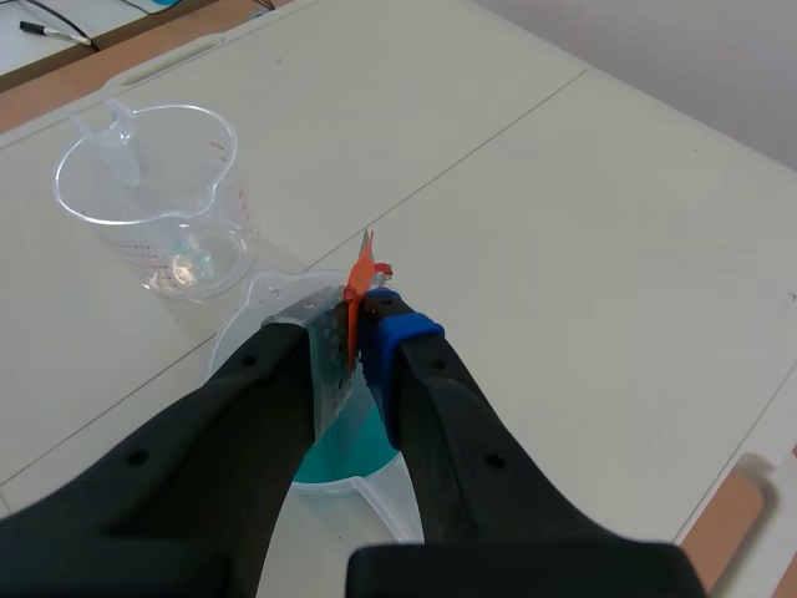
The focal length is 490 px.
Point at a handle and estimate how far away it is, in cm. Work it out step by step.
Pixel: (162, 62)
Endpoints: (103, 89), (223, 35)
Size in pixels = √((223 - 103)² + (89 - 35)²) = 132 px
Real size ≈ 12.0 cm
Distance = focal length · real size / size in pixels = 490 · 12.0 / 132 = 44.5 cm
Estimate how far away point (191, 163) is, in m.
0.309
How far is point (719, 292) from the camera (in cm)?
31.7
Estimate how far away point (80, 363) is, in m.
0.287
